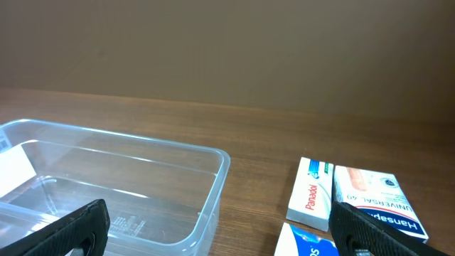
Moving straight along its axis, the tool tip reaches the level of the Hansaplast box at (373, 199) after 151 millimeters.
The along-axis distance from the fingertips to the blue box at (306, 244) works out to 96 millimeters.
The arm's lateral step to align the jaws with the Panadol box at (311, 192) is 114 millimeters right.
